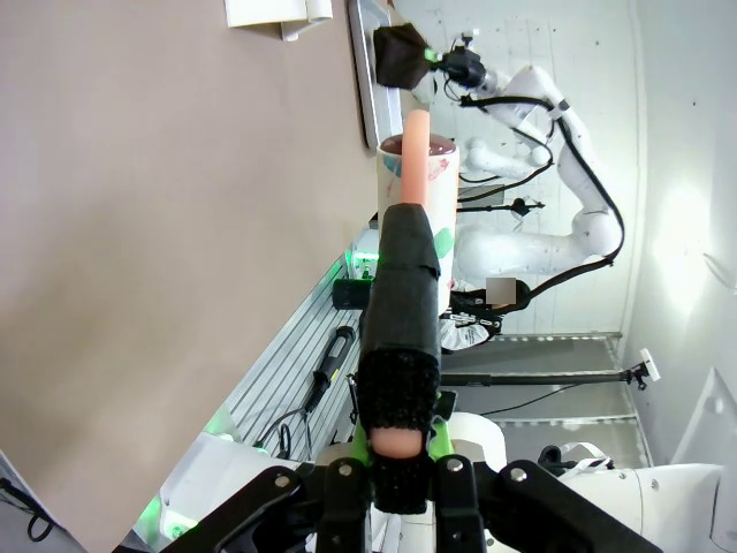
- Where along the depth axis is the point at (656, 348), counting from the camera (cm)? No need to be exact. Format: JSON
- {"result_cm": 312}
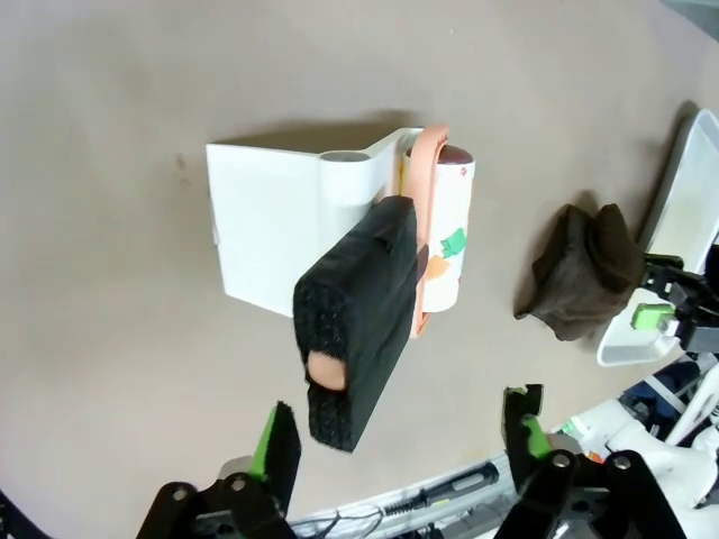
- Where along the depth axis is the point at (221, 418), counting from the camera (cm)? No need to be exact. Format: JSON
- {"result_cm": 32}
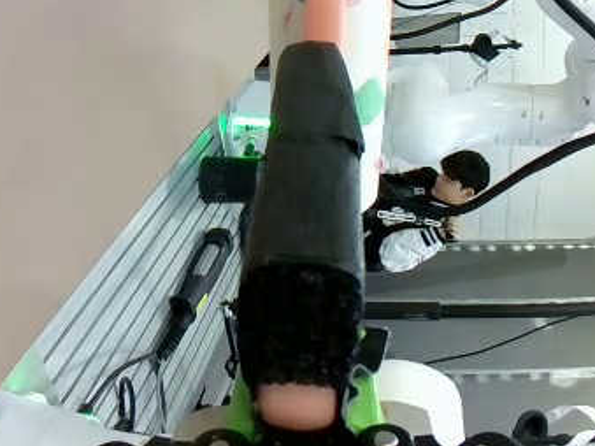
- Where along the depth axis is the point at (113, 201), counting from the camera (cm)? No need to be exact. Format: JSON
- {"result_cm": 45}
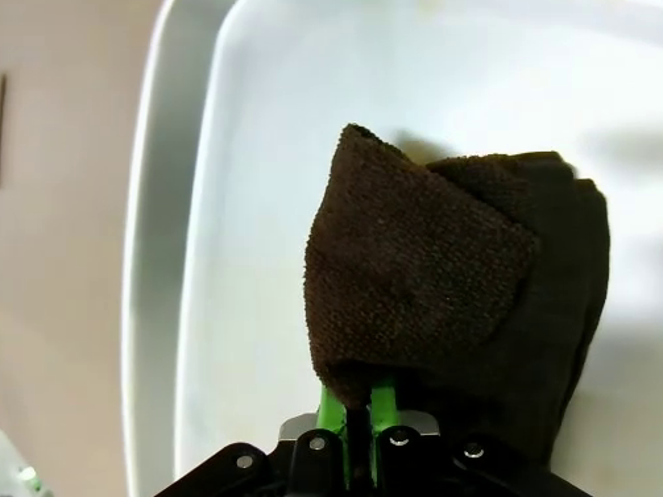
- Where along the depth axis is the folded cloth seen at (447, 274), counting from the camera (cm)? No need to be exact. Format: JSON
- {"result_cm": 12}
